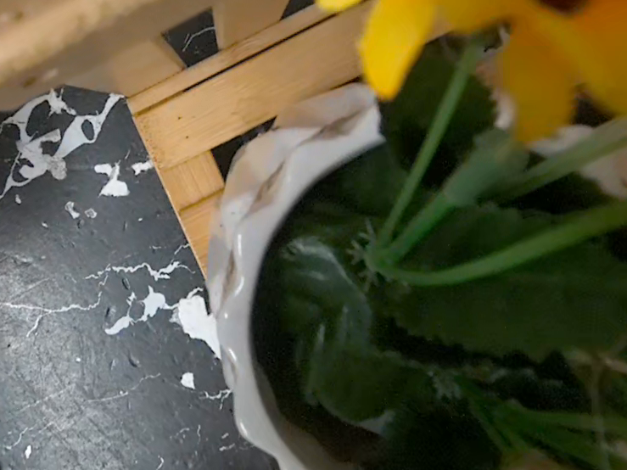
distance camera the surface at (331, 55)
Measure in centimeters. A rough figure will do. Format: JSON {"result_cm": 18}
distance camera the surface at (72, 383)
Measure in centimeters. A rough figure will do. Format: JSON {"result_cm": 21}
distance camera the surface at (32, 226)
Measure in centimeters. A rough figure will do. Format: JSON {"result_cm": 20}
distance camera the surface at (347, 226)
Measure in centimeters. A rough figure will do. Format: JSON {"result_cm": 12}
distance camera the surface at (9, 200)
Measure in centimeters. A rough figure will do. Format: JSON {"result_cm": 20}
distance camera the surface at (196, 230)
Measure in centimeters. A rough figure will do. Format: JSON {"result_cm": 19}
